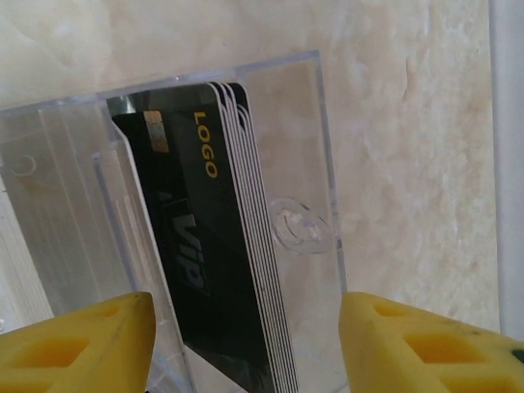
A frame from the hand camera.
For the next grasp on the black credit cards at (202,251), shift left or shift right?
Left
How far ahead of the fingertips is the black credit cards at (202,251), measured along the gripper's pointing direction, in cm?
Approx. 1.1 cm
